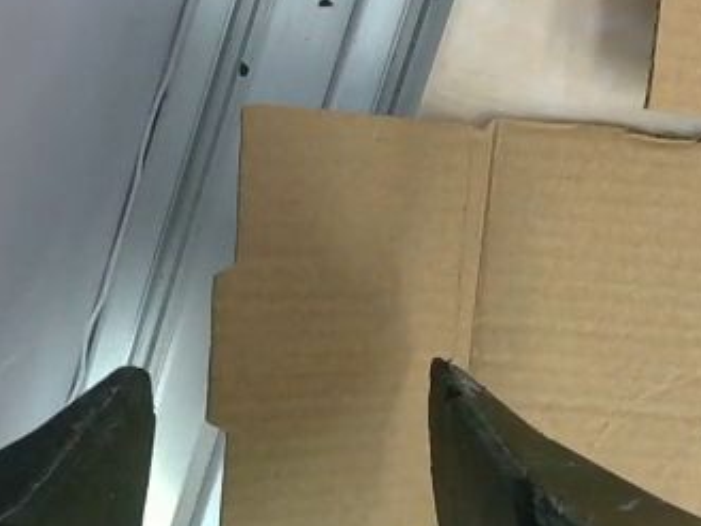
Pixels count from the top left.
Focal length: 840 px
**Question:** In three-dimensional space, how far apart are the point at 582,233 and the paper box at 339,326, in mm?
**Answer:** Estimated: 53 mm.

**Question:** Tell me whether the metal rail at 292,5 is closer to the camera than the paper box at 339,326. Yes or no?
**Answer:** no

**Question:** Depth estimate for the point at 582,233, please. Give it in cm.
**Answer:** Looks like 16.9 cm.

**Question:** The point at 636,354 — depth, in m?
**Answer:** Roughly 0.172 m from the viewpoint.

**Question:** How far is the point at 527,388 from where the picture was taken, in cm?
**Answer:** The point at 527,388 sits about 17.2 cm away.

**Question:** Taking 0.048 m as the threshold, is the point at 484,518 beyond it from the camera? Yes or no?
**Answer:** yes

